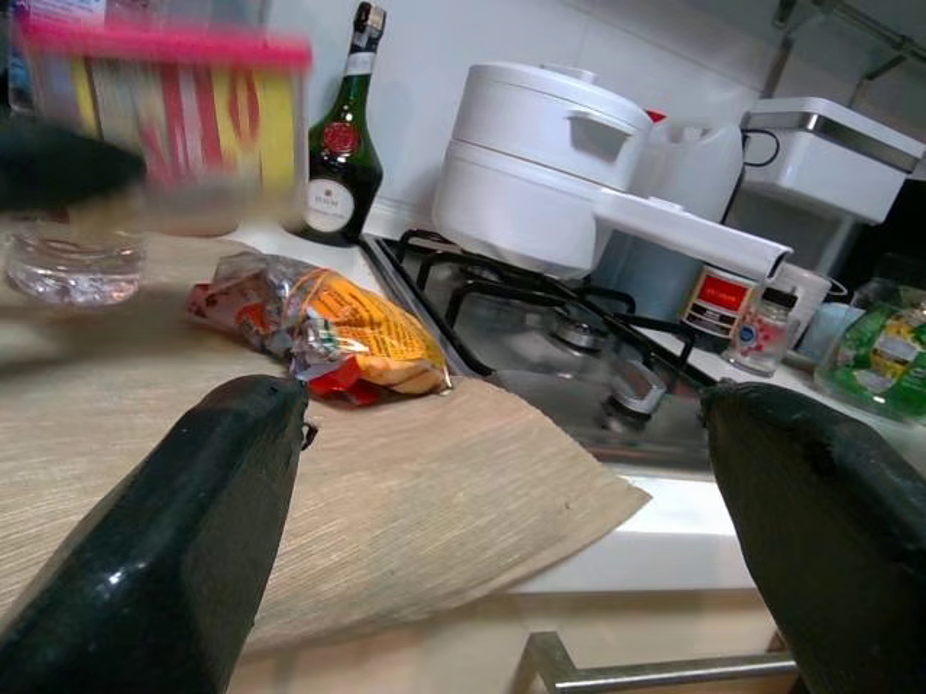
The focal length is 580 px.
Input: With the camera turning leftward, would whatever is at the centre of the current view leave the shot earlier or later than the container at (841, 162)?
Output: later
Input: Of right or left, which half of the picture lacks the pink lid?
Output: right
Input: Which side, left or right, should the arm veer to deliberately nudge the pink lid?
Output: left
